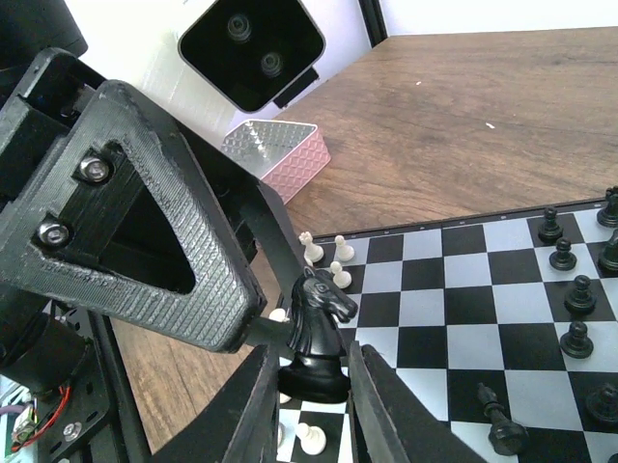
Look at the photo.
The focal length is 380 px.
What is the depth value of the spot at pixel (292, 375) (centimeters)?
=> 8.8 cm, roughly.
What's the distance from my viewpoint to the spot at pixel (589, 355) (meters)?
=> Approximately 0.210 m.
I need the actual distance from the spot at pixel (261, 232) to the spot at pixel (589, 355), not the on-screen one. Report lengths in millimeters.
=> Roughly 201 mm.
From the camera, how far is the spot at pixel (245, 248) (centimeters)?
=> Approximately 15.3 cm.
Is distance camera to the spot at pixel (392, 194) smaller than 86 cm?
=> yep
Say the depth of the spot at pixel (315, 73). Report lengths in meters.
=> 0.153 m.
